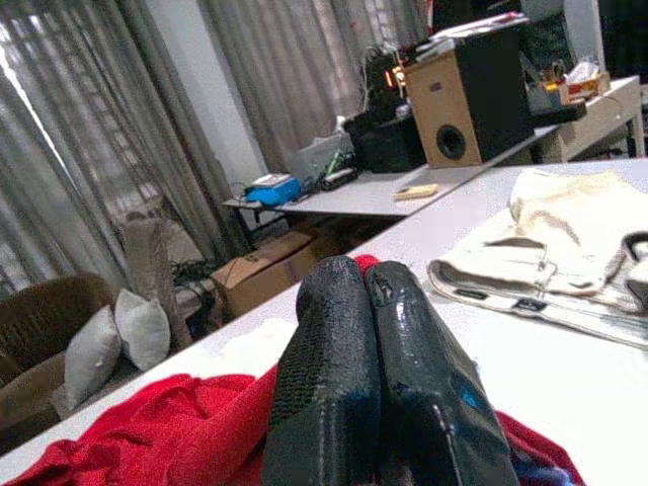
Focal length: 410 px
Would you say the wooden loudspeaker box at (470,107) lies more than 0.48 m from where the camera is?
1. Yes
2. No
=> 1
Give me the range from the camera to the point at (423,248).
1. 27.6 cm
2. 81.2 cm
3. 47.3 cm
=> 2
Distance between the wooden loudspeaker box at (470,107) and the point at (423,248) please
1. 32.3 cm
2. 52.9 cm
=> 2
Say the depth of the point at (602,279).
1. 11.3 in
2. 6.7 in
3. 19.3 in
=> 3
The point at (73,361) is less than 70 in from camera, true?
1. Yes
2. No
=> 1
